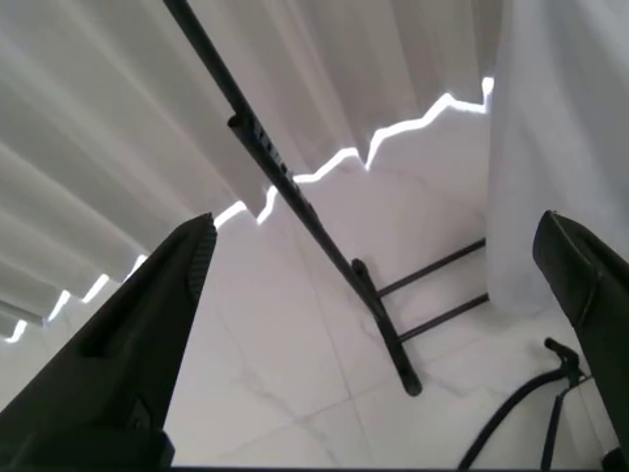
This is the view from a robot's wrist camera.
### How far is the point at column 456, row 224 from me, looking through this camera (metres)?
1.189 metres

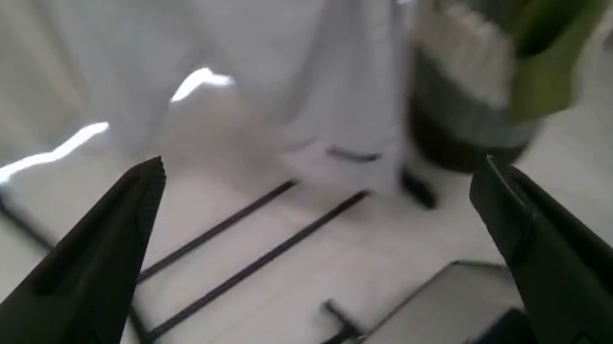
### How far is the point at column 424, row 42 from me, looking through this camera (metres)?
0.875 metres

